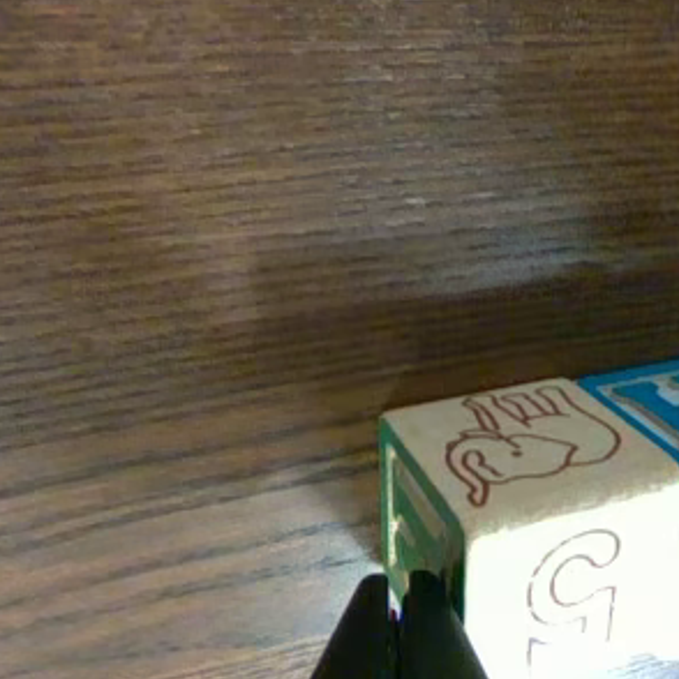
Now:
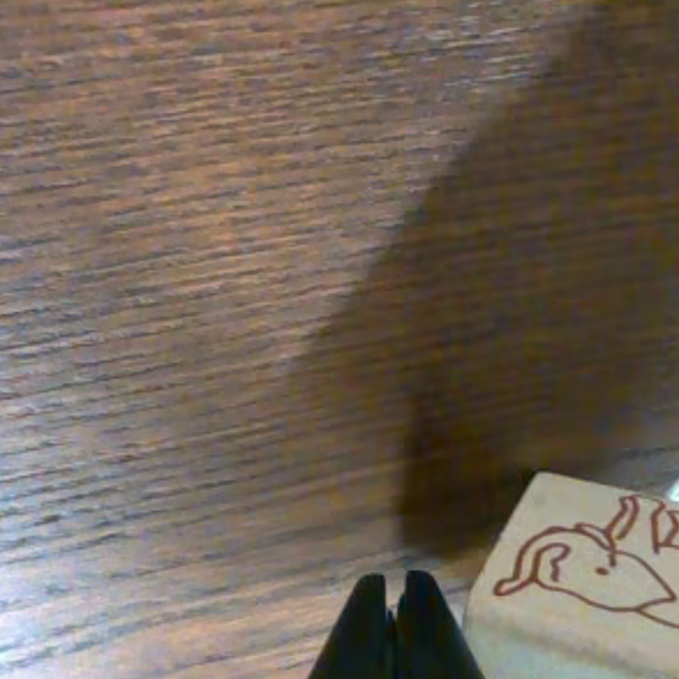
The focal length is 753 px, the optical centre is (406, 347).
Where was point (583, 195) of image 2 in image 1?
[10, 180]
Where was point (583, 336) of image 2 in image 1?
[47, 335]
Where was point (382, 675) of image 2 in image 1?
on the gripper
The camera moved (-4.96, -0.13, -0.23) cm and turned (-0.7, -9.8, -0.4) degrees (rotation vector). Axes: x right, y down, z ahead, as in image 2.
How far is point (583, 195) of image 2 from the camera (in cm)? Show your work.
In image 1: (10, 180)
Lens distortion: small
With the camera's turn undone = (10, 180) rotated by (0.7, 9.8, 0.4) degrees = (162, 180)
Shift in x = 162 - 583 = -421 px
Pixels from centre = 162 - 406 = -244 px
Depth = (focal length * move right - pixels from centre * move ahead) / shift = (753 * (-4.96) - (-244) * (-0.23)) / (-421) = (-3734.88 - 56.12) / (-421) = -3791 / (-421) = 9.0 cm
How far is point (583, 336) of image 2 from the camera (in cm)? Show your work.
In image 1: (47, 335)
Lens distortion: small
With the camera's turn undone = (47, 335) rotated by (0.7, 9.8, 0.4) degrees = (195, 325)
Shift in x = 195 - 583 = -388 px
Pixels from centre = 195 - 406 = -211 px
Depth = (focal length * move right - pixels from centre * move ahead) / shift = (753 * (-4.96) - (-211) * (-0.23)) / (-388) = (-3734.88 - 48.53) / (-388) = -3783.41 / (-388) = 9.8 cm
